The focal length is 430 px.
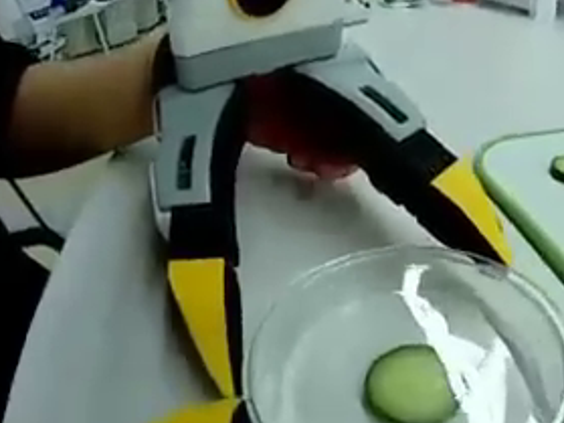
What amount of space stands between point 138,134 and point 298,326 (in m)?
0.218

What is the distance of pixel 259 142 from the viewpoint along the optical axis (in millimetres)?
233

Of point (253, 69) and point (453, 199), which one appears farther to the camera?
point (253, 69)

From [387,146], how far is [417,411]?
0.106 m

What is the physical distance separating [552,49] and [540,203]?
0.478 meters

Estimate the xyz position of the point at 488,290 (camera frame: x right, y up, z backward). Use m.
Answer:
(0.077, -0.031, -0.146)

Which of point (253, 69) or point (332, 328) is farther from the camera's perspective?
point (253, 69)

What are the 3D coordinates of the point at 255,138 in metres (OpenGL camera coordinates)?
(-0.015, 0.039, -0.231)

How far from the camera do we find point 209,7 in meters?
0.149

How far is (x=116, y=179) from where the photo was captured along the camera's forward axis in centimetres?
30.9

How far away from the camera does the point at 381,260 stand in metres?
0.168

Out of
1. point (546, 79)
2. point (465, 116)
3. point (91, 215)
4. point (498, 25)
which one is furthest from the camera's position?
point (498, 25)

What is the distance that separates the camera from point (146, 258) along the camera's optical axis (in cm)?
22.3

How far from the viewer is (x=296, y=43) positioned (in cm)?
17.4

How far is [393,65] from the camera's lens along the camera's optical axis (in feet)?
1.529

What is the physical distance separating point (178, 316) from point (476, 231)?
0.432 feet

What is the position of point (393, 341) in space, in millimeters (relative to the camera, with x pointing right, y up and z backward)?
(39, -48, -149)

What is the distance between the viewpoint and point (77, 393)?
0.154 metres

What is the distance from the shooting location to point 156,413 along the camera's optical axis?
0.468ft

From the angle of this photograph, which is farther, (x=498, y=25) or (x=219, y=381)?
(x=498, y=25)

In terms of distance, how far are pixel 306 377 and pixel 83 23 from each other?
6.937 meters

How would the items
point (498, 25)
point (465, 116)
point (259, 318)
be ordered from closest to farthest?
point (259, 318), point (465, 116), point (498, 25)

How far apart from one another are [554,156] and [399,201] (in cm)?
13.9
